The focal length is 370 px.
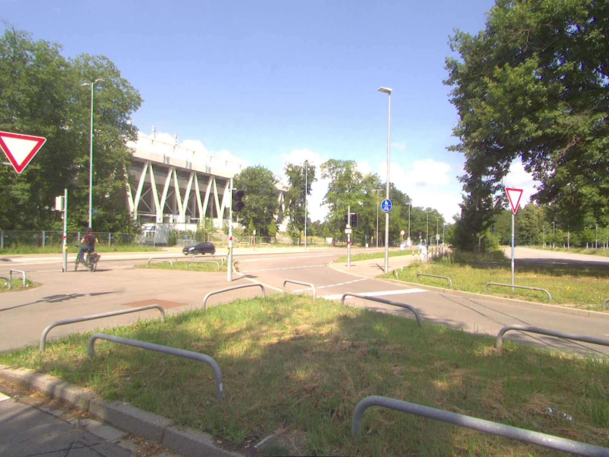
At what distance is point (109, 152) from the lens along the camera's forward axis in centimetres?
4482

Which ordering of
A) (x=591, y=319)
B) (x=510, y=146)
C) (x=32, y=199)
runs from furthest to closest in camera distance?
(x=32, y=199), (x=510, y=146), (x=591, y=319)

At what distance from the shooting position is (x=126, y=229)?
47388 mm

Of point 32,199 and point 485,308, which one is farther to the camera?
point 32,199

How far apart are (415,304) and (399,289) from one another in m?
3.38

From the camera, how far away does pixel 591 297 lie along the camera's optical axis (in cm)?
986

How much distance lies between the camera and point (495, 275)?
654 inches

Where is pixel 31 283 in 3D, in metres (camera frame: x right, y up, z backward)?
(-8.08, -1.57, -11.08)

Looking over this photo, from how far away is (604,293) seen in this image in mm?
10840

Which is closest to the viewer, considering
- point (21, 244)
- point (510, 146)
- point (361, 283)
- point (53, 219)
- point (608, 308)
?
point (608, 308)

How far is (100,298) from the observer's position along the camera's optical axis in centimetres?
903

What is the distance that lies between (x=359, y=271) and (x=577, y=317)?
38.6 ft

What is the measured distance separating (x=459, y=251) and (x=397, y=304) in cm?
2509

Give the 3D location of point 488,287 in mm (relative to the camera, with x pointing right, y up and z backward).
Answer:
(5730, -1766, -11529)

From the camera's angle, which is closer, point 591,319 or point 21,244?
point 591,319

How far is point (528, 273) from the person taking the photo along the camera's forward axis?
17.6m

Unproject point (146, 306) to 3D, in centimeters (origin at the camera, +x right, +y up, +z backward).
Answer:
(-344, -163, -813)

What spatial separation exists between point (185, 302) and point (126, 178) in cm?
5032

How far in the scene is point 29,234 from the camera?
126 ft

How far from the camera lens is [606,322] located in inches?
299

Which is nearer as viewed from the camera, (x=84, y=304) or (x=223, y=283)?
(x=84, y=304)

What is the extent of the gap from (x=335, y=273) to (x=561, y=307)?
10.5 meters

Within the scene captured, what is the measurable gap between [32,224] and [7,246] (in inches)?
150
